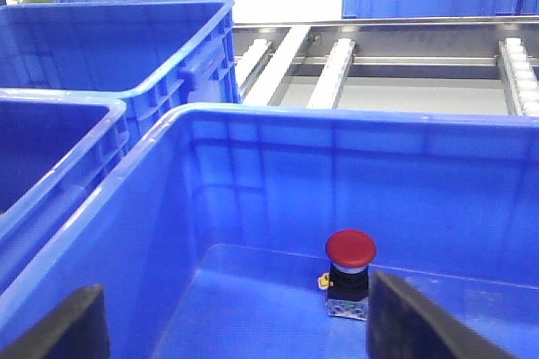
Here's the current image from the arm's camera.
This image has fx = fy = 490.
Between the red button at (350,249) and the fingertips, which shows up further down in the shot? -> the fingertips
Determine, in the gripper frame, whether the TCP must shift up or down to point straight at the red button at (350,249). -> down
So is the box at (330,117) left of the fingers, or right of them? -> right
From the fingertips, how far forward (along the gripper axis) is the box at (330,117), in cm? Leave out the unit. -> 27.3
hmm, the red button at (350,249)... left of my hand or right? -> right
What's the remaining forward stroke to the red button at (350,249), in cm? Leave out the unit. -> 23.4
